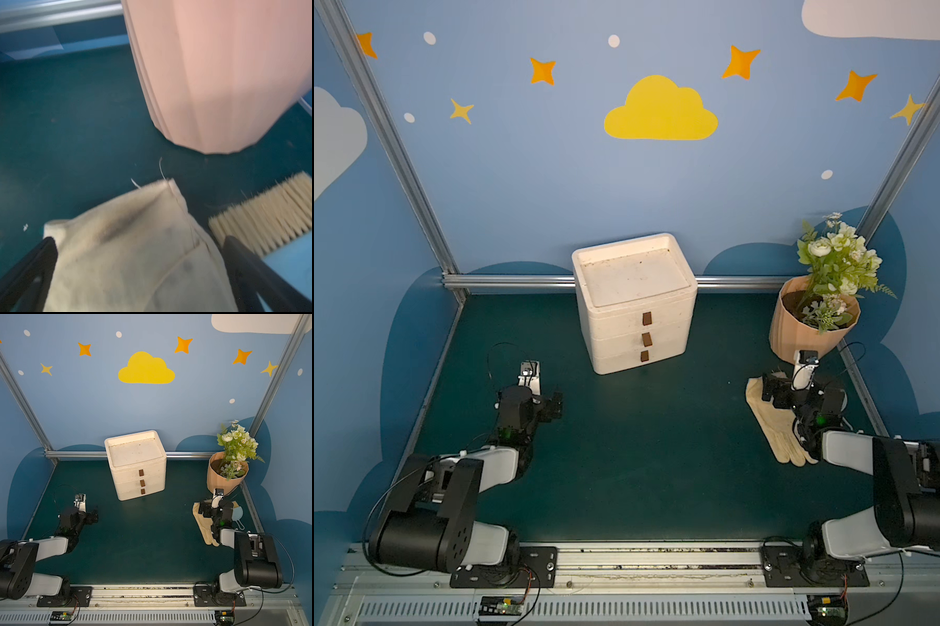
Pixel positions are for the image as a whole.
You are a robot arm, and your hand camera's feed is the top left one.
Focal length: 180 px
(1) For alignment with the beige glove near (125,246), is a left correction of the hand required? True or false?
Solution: True
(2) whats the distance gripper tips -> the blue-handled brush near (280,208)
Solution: About 15.1 centimeters
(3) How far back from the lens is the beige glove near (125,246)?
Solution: About 15.6 centimeters
